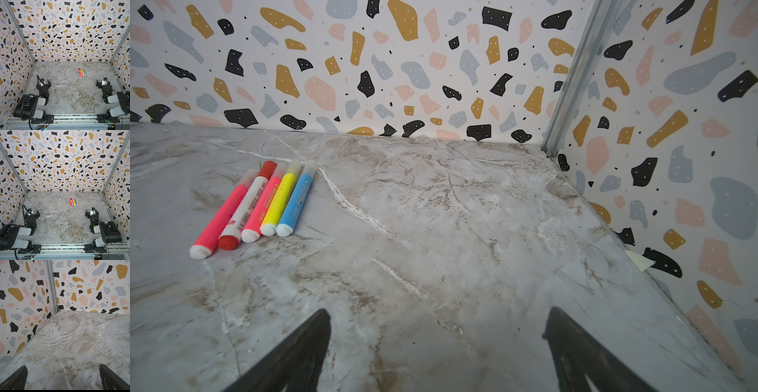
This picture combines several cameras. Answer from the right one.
Does the red pen cap at [268, 168] appear on the left or right relative to the tool tip?
Answer: left
How far should I advance the hand so its fingertips are level with the red pen cap at [268, 168], in centimeters? Leave out the unit.
Answer: 23.3
